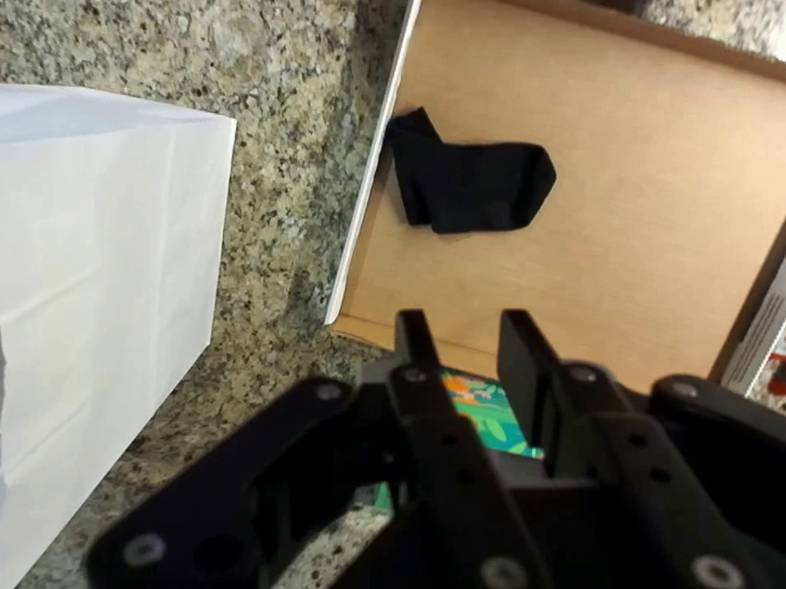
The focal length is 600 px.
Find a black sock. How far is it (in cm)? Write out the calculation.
Position in the image: (479, 188)
Edges: (445, 234), (474, 144)
Span in the image = sqrt((474 - 445)^2 + (234 - 144)^2) = 95 px
Physical span: about 8.5 cm
Depth = focal length * physical span / span in the image = 600 * 8.5 / 95 = 53.7 cm
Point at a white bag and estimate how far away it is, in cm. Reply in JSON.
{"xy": [102, 270], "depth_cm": 33.9}
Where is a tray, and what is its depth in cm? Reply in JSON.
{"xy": [625, 245], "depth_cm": 56.5}
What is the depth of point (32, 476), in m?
0.31
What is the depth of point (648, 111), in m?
0.53
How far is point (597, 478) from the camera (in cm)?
10.3
